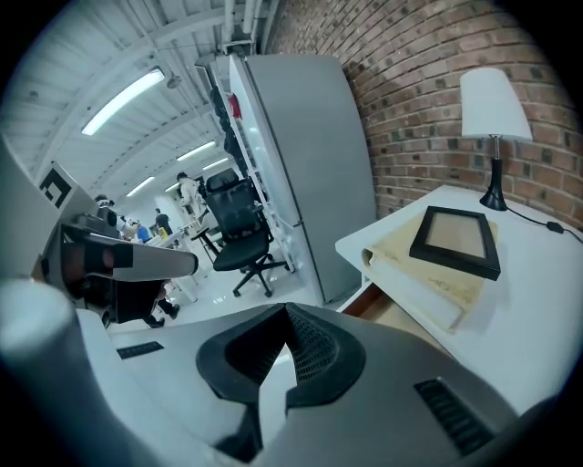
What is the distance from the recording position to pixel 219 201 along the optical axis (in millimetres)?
1335

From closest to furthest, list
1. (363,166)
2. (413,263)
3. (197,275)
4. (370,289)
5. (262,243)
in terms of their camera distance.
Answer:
(413,263) < (370,289) < (363,166) < (262,243) < (197,275)

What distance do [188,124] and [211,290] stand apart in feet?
11.866

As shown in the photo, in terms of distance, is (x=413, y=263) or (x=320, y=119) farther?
(x=320, y=119)

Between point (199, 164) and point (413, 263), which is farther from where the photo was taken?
point (199, 164)

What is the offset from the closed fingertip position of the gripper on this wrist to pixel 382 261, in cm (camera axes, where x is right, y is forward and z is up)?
(13.9, 6.5, 1.5)

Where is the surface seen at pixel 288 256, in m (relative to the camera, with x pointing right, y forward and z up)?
(-0.004, 1.331, -0.215)

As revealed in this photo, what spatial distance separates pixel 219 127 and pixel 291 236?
13.703 ft

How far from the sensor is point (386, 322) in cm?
30.3

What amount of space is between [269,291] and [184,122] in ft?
11.424

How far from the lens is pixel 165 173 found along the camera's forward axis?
3416 millimetres

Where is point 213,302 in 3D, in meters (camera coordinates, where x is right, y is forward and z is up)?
(-0.831, 1.334, -0.749)

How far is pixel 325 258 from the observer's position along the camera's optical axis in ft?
2.562

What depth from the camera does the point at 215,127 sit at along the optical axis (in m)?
2.932

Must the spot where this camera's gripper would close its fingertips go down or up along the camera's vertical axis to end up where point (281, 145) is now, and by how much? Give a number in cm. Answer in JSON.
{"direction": "up", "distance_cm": 42.4}

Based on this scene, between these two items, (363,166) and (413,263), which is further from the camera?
(363,166)

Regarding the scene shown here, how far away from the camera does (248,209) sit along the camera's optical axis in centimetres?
137.9

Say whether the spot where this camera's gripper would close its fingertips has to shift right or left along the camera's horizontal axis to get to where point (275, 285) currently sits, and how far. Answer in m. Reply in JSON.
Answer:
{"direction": "left", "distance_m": 0.123}

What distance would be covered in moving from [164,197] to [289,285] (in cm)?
491.2

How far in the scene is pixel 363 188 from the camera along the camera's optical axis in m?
0.699

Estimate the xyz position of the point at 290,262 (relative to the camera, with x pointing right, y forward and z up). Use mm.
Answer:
(14, 1362, -275)

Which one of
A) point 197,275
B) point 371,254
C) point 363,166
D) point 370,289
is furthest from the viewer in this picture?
point 197,275

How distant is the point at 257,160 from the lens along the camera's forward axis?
33.22 inches

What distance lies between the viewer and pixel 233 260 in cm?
107.2

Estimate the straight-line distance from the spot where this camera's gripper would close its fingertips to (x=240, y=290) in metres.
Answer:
1.482

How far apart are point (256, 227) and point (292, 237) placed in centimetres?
77.8

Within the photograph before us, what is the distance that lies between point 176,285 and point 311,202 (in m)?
2.495
